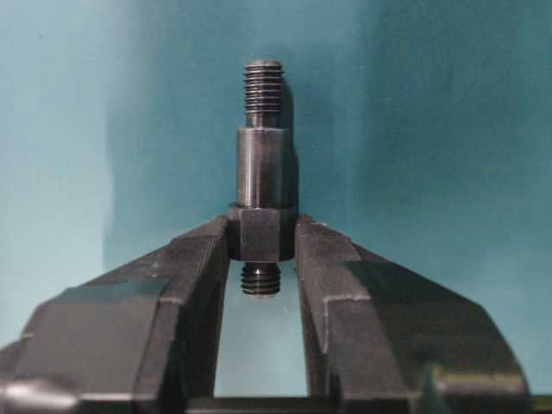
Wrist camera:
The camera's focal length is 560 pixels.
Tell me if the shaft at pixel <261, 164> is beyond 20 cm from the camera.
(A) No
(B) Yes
(A) No
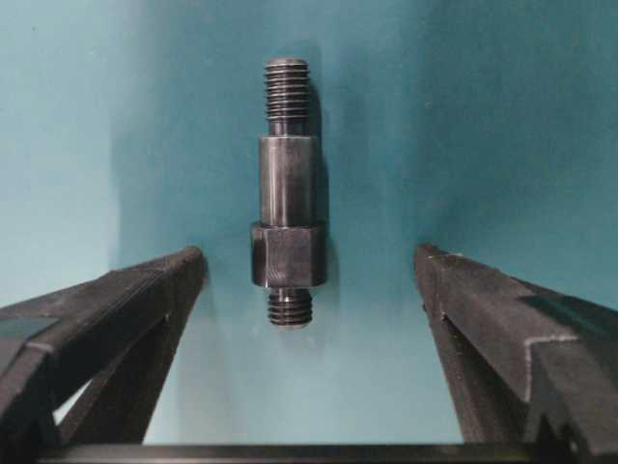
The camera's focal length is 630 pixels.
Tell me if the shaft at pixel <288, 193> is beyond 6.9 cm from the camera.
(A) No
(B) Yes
(B) Yes
